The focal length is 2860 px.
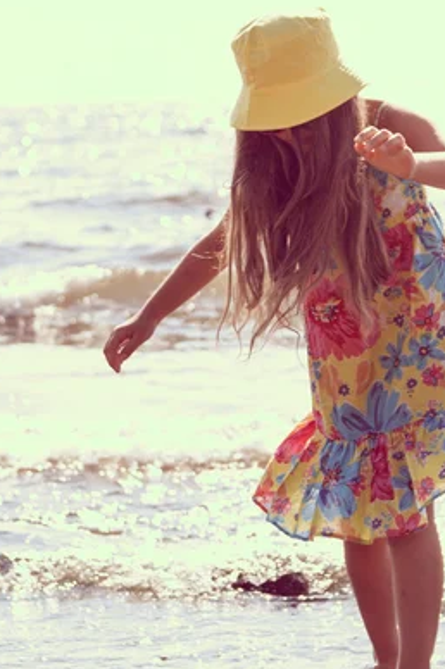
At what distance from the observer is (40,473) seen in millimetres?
10868

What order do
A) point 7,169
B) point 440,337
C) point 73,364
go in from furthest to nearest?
point 7,169 > point 73,364 > point 440,337

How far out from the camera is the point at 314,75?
541 cm

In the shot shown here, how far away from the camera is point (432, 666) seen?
6393 millimetres

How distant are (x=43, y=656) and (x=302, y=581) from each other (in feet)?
3.93

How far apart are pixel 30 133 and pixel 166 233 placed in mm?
41434

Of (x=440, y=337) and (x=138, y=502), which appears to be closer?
(x=440, y=337)

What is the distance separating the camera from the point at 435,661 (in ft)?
21.2

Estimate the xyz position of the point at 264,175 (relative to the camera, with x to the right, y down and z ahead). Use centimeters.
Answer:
(8, -31, 562)

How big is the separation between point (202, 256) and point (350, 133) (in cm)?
60

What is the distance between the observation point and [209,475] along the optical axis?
1063 cm

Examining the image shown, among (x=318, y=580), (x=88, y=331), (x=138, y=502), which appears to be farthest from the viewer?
(x=88, y=331)

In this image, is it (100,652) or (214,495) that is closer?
(100,652)

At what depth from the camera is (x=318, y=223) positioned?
5.49 metres

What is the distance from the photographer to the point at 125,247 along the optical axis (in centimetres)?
2802

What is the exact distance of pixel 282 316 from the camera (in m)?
5.69

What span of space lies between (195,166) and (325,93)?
40.2 meters

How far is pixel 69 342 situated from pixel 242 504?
35.4ft

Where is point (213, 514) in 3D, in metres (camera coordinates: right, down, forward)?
(-0.03, 0.60, 9.45)

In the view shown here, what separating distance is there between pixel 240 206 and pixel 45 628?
1.90m

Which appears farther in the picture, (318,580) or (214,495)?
(214,495)

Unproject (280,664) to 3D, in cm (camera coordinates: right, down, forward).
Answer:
(13, 76, 655)

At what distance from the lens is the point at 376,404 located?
19.2 feet
